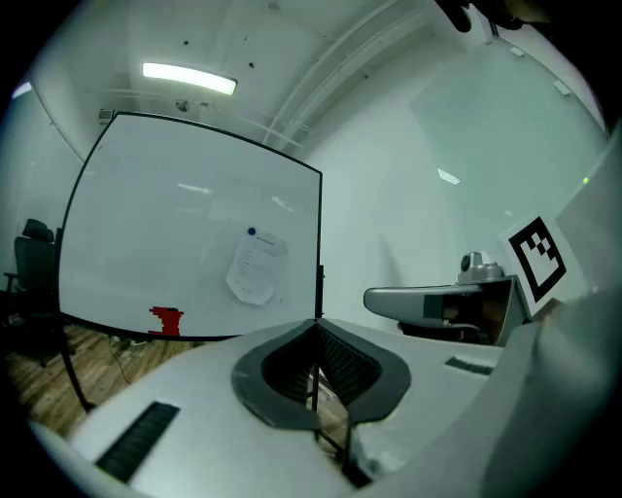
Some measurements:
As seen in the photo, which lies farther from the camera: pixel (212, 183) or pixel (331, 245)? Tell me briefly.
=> Looks like pixel (331, 245).
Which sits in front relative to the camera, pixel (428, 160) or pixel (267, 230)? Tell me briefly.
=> That's pixel (267, 230).
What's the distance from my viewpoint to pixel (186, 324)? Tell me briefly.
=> It's 39.2 centimetres away.
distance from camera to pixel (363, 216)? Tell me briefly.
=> Pixel (363, 216) sits about 111.4 centimetres away.
